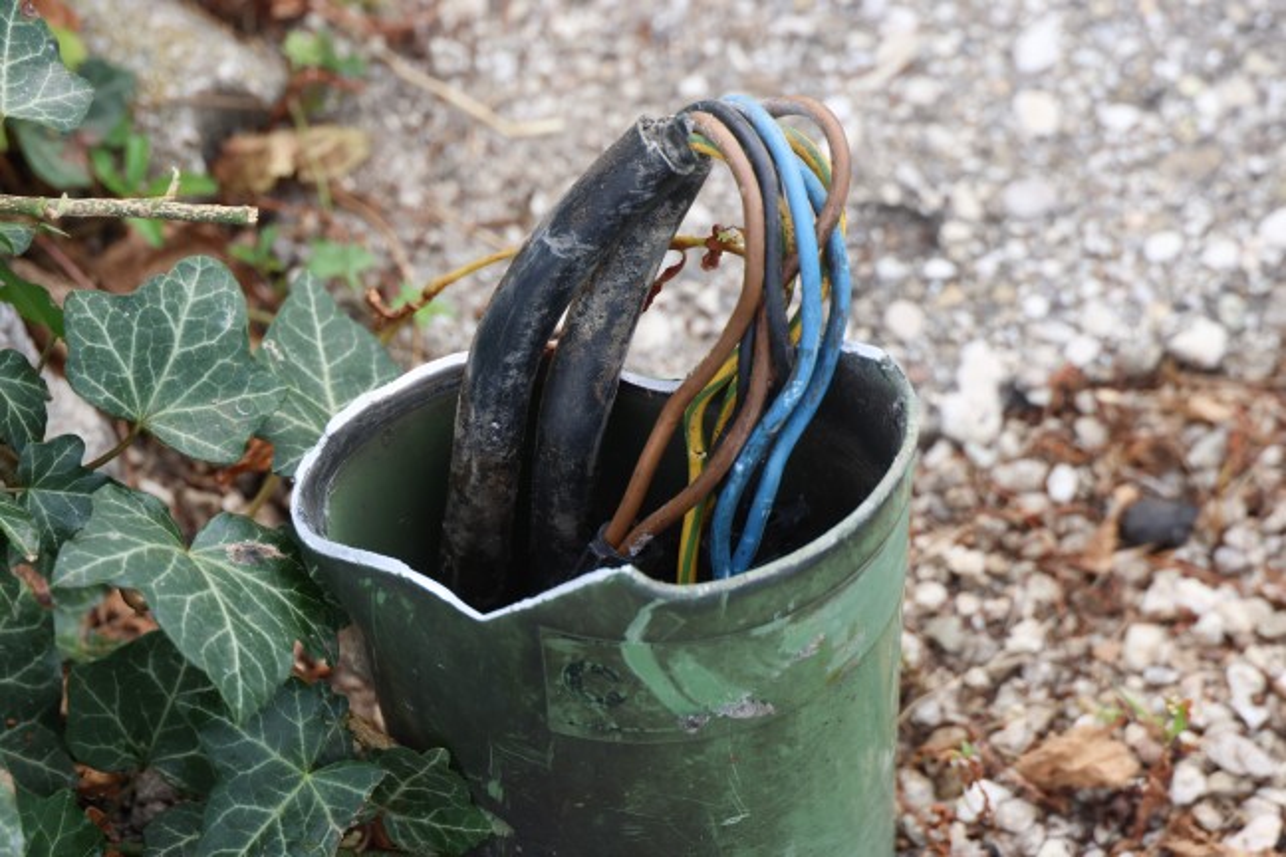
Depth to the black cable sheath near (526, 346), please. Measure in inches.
24.5
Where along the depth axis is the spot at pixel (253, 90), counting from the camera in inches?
39.1
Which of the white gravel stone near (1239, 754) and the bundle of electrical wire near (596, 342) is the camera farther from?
white gravel stone
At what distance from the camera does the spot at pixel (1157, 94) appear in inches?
38.3
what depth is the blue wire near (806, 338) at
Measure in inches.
23.2
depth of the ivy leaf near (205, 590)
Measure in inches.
24.6
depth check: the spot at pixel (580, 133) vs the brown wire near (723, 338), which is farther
spot at pixel (580, 133)
